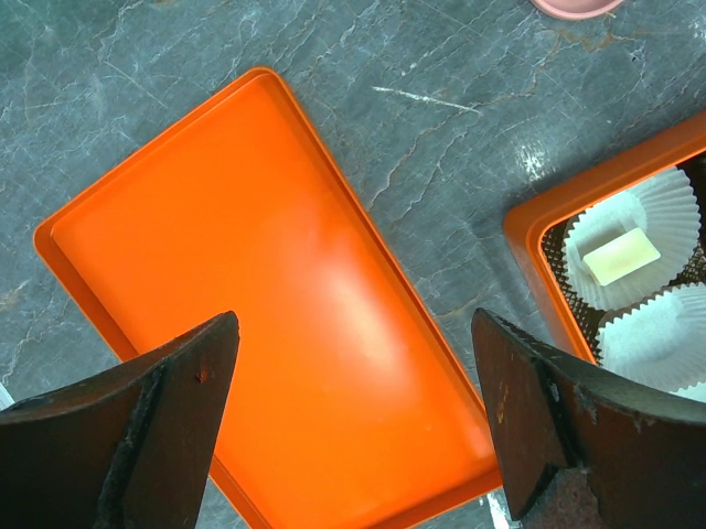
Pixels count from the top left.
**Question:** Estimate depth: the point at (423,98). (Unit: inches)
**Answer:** Relative to the camera, the point at (423,98) sits at a depth of 10.3in.

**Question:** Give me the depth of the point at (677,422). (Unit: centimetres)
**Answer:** The camera sees the point at (677,422) at a depth of 5.4cm.

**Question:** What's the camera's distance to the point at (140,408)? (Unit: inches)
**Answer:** The range from the camera to the point at (140,408) is 3.3in.

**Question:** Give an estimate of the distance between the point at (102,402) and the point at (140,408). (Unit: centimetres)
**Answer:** The real-world distance between the point at (102,402) and the point at (140,408) is approximately 1.0cm.

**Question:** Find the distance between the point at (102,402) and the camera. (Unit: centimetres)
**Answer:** The camera is separated from the point at (102,402) by 7.4cm.

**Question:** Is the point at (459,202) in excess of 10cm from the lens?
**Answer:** Yes

